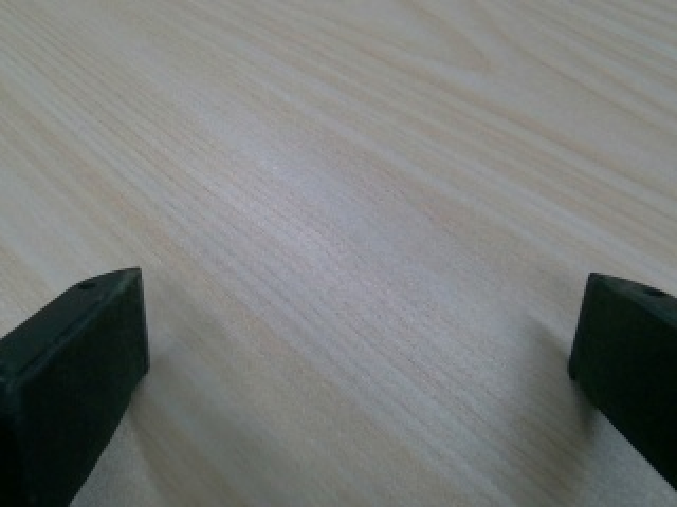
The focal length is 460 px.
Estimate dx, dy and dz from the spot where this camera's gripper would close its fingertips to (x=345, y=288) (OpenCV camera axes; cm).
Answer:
(-0.1, 0.2, -0.5)

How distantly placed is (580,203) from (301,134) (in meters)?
0.076

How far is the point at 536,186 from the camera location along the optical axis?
12.4cm

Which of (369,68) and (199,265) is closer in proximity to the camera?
(199,265)

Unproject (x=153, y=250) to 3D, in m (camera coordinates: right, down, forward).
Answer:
(-0.045, -0.001, 0.109)

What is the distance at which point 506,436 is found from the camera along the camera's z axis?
0.310 feet

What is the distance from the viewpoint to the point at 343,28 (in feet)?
0.494

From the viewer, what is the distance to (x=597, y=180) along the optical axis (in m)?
0.126

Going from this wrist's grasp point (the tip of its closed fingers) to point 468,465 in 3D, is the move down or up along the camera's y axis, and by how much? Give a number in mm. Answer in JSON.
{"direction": "down", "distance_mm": 35}

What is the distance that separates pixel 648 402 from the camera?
0.229 ft

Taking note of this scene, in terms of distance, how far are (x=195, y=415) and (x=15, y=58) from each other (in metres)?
0.128

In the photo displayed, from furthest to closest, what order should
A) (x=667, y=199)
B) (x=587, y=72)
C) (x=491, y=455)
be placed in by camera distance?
1. (x=587, y=72)
2. (x=667, y=199)
3. (x=491, y=455)

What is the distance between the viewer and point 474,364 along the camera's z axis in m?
0.101

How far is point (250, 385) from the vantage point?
96mm

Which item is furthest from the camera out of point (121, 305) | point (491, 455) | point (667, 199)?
point (667, 199)

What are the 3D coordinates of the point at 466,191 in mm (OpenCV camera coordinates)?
(33, -16, 122)

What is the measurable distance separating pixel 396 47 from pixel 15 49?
121mm

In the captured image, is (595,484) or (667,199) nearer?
(595,484)

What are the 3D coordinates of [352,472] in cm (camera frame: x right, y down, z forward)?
(0.3, 4.3, 9.0)

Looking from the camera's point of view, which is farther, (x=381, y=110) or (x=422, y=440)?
(x=381, y=110)

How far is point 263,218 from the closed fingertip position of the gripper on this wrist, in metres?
0.026

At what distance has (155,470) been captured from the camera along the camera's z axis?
8.7 cm

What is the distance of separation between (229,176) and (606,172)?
101mm

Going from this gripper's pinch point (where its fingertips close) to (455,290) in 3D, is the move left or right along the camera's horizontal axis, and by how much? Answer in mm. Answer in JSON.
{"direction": "right", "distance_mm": 25}

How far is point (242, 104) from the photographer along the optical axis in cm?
13.3

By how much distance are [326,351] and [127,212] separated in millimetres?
62

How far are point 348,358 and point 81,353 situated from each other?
0.179 ft
